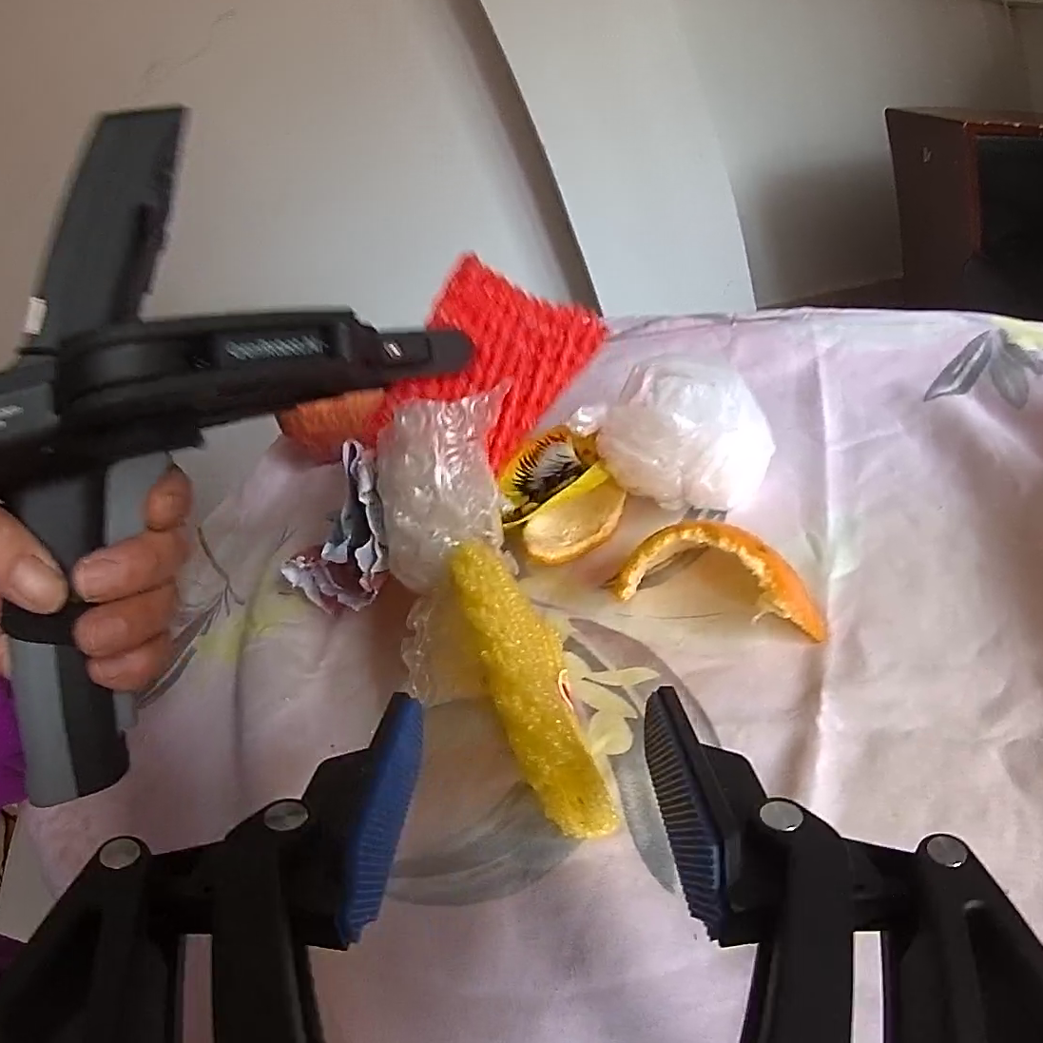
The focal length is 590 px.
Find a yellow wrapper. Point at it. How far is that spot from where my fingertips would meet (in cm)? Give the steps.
Where the fingertips would meet: pixel (537, 715), depth: about 12.9 cm
Yellow wrapper: pixel (521, 649), depth: about 15.1 cm
Ahead = object depth - fingertip depth = 15.1 - 12.9 = 2.2 cm
Right of the fingertips: about -0.4 cm
Down from the fingertips: about -1.2 cm
Total distance = sqrt(ahead^2 + right^2 + down^2) = sqrt(2.2^2 + (-0.4)^2 + (-1.2)^2) = 2.5 cm
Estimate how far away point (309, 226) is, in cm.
87.2
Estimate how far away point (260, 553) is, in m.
0.323
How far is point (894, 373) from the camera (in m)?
0.237
